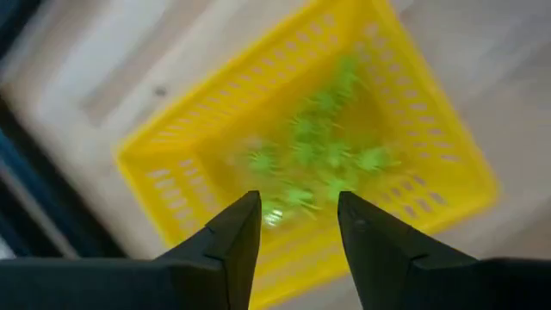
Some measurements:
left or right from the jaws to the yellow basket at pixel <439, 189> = right
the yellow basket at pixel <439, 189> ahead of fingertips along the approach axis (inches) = 1.0
